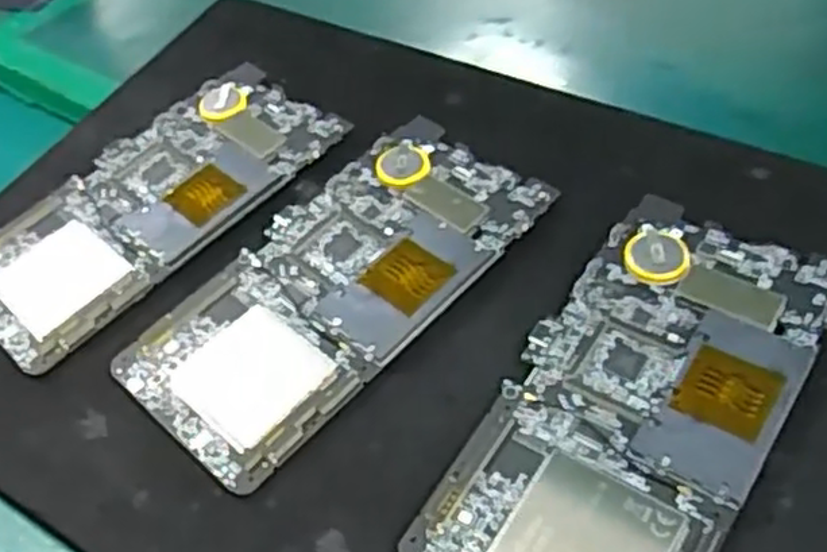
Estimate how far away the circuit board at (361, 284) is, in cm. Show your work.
Edge pixels: (170, 436), (471, 152)
Real span ≈ 14.5 cm
Span in the image = √((471 - 170)² + (436 - 152)²) = 414 px
Focal length ≈ 870 px
Distance from the camera = focal length × real span / span in the image = 870 × 14.5 / 414 = 30.5 cm
